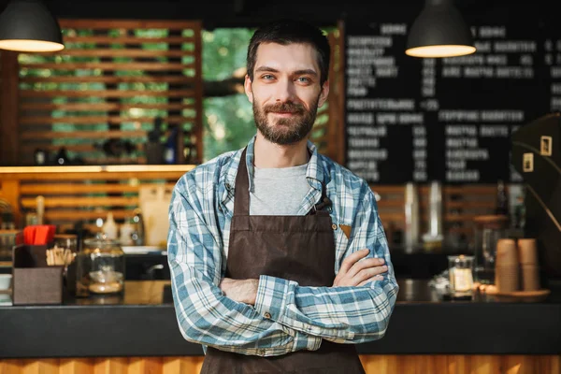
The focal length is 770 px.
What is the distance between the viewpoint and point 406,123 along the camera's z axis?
580 cm

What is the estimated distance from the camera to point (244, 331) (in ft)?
6.26

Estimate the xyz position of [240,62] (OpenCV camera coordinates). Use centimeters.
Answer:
(-54, -169, 1039)

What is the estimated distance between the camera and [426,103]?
5.81 metres

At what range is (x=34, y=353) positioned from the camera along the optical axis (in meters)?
2.92

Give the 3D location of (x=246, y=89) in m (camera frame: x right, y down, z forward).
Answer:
(-0.09, -0.27, 2.11)

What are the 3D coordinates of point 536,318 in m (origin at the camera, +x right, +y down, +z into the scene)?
(1.01, 0.52, 3.02)

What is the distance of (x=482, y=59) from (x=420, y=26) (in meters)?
2.33

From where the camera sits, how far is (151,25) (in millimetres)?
5938

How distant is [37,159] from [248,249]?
4.05m

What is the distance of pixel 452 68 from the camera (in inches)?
230

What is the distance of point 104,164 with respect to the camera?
5711mm

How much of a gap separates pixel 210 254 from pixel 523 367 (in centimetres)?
164

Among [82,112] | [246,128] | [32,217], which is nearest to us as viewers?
[32,217]

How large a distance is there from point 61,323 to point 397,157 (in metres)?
3.44

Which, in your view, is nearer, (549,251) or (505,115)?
(549,251)

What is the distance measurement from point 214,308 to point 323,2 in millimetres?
4420

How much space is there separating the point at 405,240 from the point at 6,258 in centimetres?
328

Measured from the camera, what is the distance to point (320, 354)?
1.99 meters

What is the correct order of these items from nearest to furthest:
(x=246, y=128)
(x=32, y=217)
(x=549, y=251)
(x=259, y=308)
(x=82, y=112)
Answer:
1. (x=259, y=308)
2. (x=549, y=251)
3. (x=32, y=217)
4. (x=82, y=112)
5. (x=246, y=128)

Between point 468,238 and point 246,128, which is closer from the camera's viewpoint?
point 468,238

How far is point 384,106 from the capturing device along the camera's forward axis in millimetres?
5781

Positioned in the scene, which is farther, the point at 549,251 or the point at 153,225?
the point at 153,225
